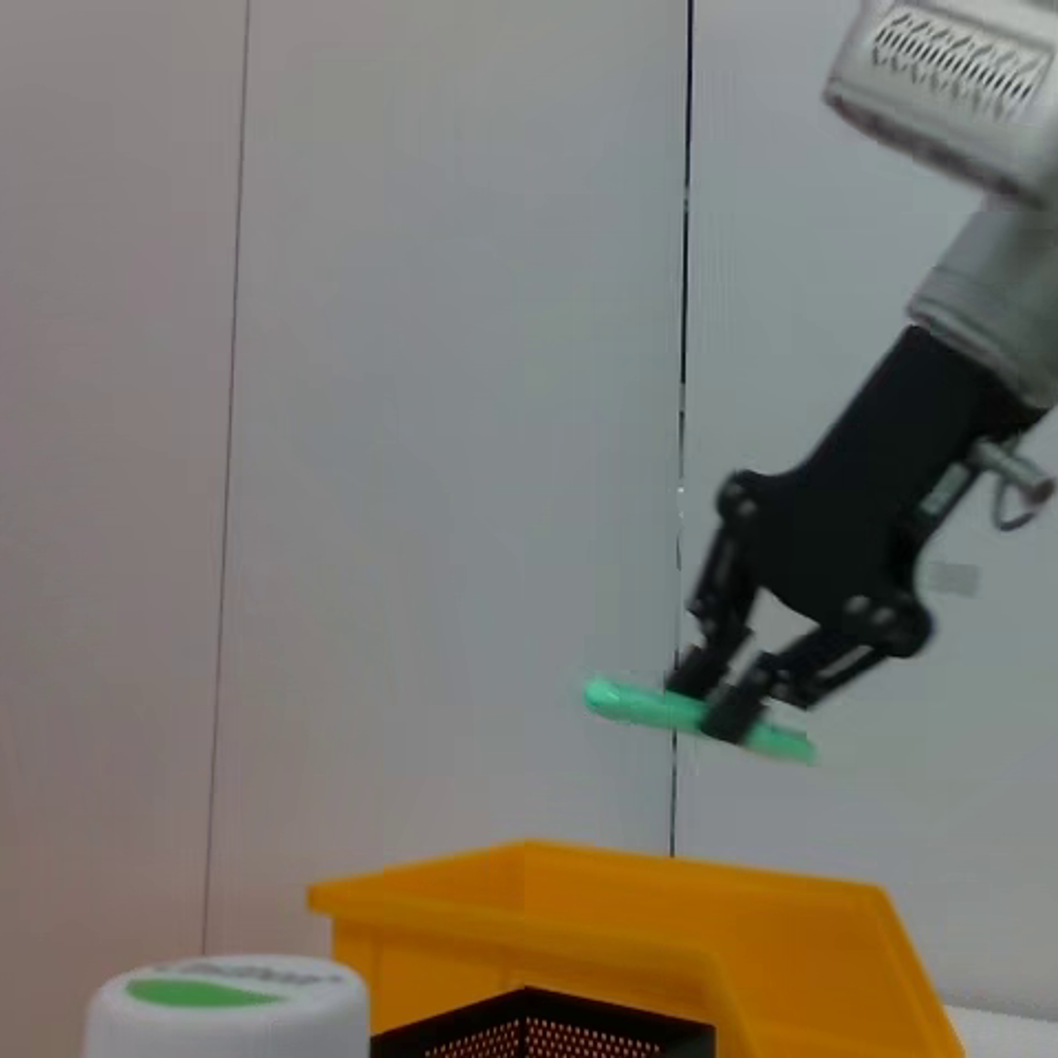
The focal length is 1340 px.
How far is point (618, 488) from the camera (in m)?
0.900
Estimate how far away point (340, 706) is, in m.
0.680
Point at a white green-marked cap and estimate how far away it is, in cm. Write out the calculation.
Location: (221, 1003)
Edges: (91, 1007), (366, 1007)
Span in the image = 366 − 91 = 275 px
Actual span ≈ 3.0 cm
Depth = focal length × actual span ÷ span in the image = 1340 × 3.0 ÷ 275 = 14.6 cm
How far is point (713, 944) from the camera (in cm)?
57.5
